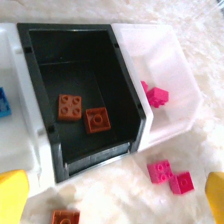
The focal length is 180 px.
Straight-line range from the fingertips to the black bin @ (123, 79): 168 mm.
